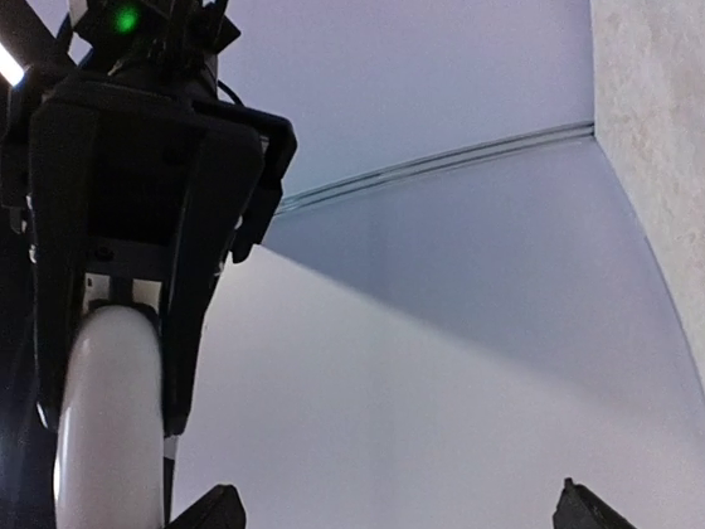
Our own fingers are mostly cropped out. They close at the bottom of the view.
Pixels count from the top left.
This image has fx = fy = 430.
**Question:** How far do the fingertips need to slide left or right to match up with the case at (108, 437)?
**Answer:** 5.6 cm left

